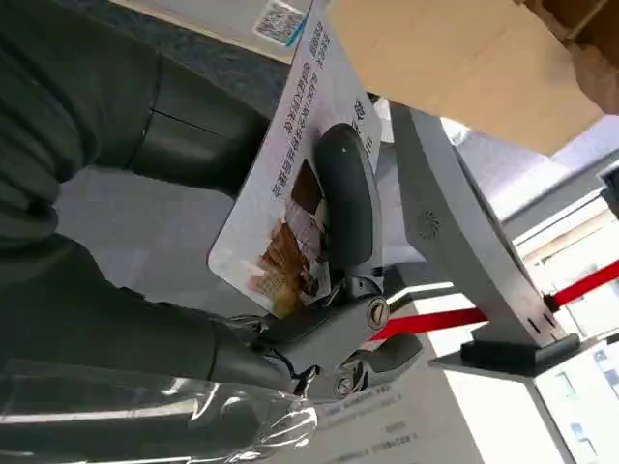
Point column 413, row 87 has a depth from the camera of 0.3 m.
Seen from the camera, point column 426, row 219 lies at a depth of 1.2 m.
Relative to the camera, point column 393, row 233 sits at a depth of 2.4 m.
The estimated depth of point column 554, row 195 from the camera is 2.7 m.
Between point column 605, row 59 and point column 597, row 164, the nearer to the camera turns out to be point column 605, row 59.
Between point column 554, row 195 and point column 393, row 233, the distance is 1.3 m.
